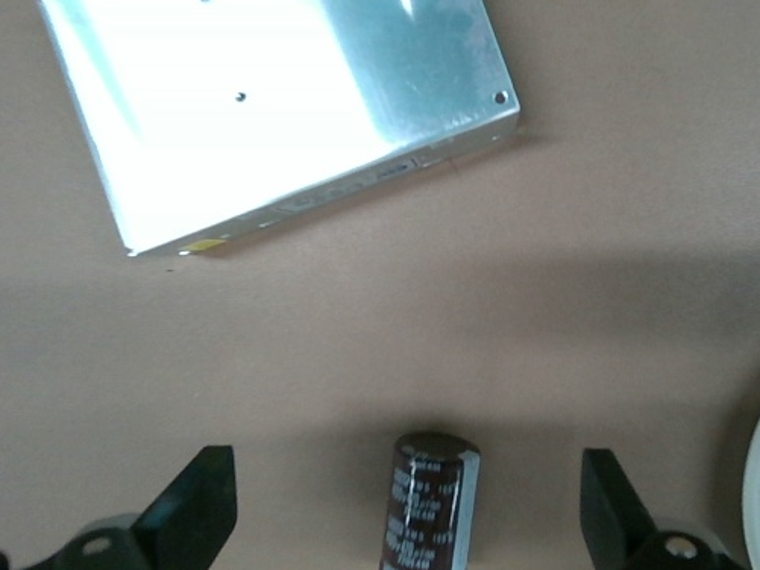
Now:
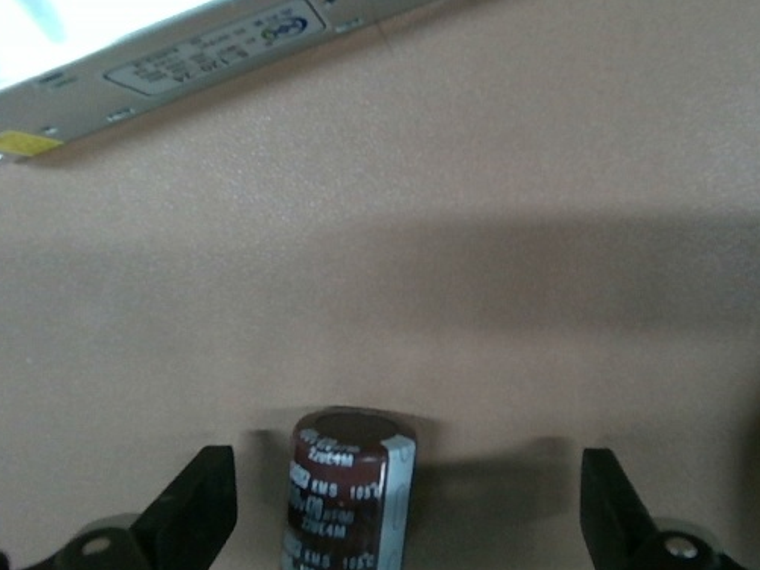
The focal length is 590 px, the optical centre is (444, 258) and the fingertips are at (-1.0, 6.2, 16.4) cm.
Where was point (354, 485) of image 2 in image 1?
[441, 484]
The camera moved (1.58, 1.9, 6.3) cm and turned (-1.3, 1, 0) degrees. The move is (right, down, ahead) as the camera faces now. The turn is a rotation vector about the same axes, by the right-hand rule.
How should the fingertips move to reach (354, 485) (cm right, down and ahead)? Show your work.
Same point in image 1: (441, 484)
Lens distortion: small
With the camera's turn undone = (441, 484) rotated by (1.3, -1, 0) degrees = (431, 469)
Shift in x = 431 - 354 = 77 px
Pixels from centre = 431 - 444 = -13 px
Depth = (focal length * move right - pixels from centre * move ahead) / shift = (590 * 1.58 - (-13) * 6.3) / 77 = (932.2 - (-81.9)) / 77 = 1014.1 / 77 = 13.2 cm
Right of the camera = (x - centre x) * depth / focal length = (354 - 444) * 13.2 / 590 = -2.0 cm
Down from the camera = (y - centre y) * depth / focal length = (485 - 258) * 13.2 / 590 = 5.1 cm
Offset = (right, down, depth) - fingertips = (-2.0, 5.1, 13.2) - (-1.0, 6.2, 16.4) = (-1.0, -1.1, -3.2) cm
Between the fingers? maybe
